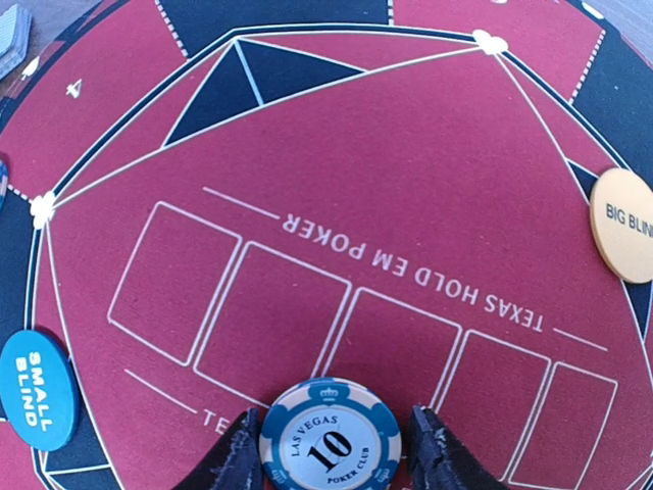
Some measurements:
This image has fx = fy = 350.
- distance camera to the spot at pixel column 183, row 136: 11.6 cm
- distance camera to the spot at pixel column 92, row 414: 9.3 cm
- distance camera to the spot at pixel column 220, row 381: 9.7 cm
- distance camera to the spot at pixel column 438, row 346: 9.9 cm
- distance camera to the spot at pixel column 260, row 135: 11.6 cm
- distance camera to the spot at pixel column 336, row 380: 9.0 cm
